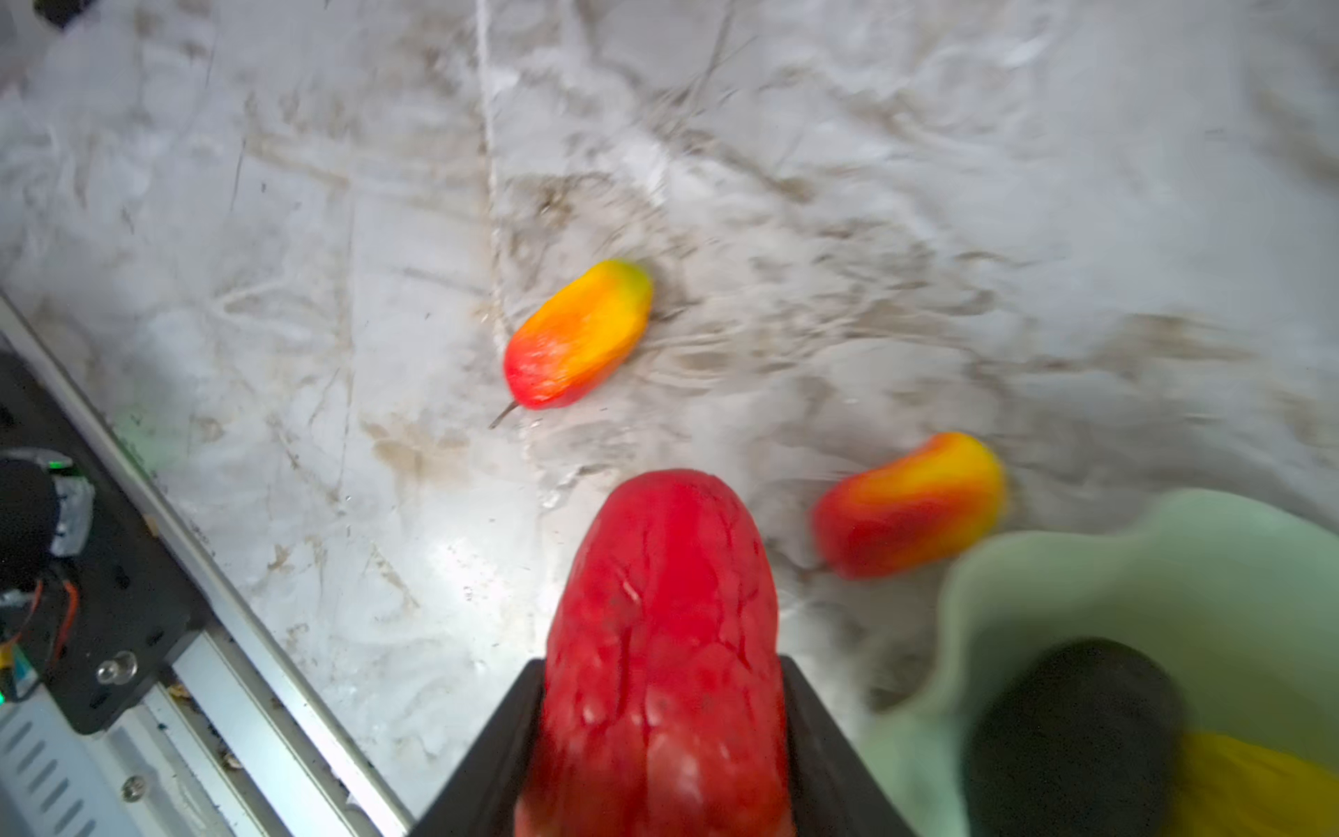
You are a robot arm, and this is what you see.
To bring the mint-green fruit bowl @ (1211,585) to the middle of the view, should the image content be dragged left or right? left
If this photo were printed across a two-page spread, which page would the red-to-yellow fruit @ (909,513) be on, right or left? right
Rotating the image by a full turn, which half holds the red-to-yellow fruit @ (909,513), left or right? right
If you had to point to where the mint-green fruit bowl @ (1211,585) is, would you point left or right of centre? right
